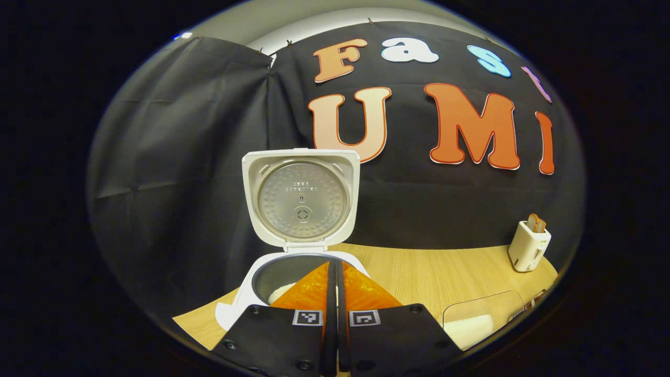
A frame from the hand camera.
From this vantage point, how far off is pixel column 320, row 295?
Options: 19.2 cm | 9.0 cm
Answer:
9.0 cm
Which object has the greater depth, pixel column 266, row 203 or pixel column 388, row 287?
Options: pixel column 266, row 203 | pixel column 388, row 287
Answer:
pixel column 388, row 287
Estimate the distance between the camera and pixel column 440, row 137.
Options: 10.1 cm | 16.4 cm | 26.5 cm | 42.9 cm
Answer:
42.9 cm
Am I right that pixel column 464, row 266 is closer to the camera than pixel column 465, row 249, or not?
Options: No | Yes
Answer:
Yes
Distance from camera to pixel column 379, row 111: does it exceed 100 cm?
Options: Yes | No
Answer:
No
